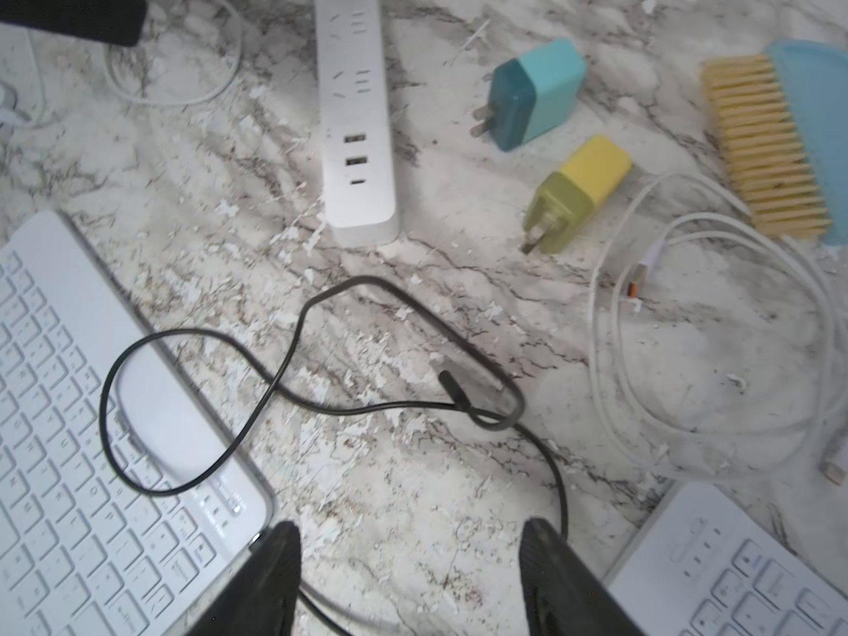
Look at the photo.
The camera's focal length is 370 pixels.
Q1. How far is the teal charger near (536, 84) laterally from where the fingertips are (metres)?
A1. right: 0.07 m

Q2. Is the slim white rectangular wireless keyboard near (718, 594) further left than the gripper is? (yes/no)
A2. no

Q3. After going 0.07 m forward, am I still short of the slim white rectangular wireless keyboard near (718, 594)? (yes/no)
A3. no

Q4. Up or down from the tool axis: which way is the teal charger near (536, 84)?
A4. up

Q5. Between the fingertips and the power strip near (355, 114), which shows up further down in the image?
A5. the fingertips

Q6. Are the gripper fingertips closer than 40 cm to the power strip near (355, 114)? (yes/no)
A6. yes

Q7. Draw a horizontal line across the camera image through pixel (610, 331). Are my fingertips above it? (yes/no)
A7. no

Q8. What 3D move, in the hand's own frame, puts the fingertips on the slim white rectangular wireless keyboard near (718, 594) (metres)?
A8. right: 0.15 m, down: 0.10 m, forward: 0.04 m

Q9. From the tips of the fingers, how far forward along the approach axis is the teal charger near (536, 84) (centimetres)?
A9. roughly 17 cm

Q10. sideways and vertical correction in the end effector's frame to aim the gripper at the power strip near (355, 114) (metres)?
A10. left: 0.03 m, up: 0.10 m

